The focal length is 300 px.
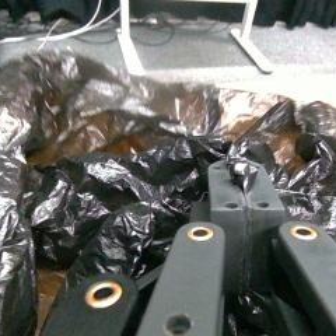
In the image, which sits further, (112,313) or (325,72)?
(325,72)

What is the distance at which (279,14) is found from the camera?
206.2 cm

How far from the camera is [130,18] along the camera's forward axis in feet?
6.282

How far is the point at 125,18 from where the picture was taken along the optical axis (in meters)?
1.608

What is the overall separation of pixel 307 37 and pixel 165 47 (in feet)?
3.512

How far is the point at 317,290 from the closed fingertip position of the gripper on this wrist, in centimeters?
6.0

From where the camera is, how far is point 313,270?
0.058 meters

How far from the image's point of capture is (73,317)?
0.055 m

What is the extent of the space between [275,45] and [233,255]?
2109 mm

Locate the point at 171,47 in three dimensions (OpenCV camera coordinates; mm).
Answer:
(24, -695, 1750)

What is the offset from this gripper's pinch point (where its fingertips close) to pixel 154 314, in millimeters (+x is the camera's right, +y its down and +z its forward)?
(-25, 17, -60)

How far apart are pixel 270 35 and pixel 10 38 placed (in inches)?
61.38

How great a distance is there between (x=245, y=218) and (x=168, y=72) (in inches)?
61.99

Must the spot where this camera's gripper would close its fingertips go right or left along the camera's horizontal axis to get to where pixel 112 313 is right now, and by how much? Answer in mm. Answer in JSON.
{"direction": "left", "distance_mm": 33}

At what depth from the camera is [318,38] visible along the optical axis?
6.723 ft

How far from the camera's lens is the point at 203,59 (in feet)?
5.555

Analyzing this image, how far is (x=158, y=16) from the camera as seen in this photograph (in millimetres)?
1938

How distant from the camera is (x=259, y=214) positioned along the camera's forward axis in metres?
0.080

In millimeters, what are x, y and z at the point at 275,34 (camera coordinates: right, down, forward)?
(739, -924, 2020)

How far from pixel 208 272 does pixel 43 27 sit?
6.459 ft

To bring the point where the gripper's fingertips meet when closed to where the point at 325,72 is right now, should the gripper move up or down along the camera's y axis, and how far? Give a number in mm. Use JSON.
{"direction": "up", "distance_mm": 587}

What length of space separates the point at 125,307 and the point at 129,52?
5.546ft

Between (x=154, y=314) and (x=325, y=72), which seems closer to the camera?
(x=154, y=314)

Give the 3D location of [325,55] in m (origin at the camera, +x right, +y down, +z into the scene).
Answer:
(1.033, -0.742, 1.882)
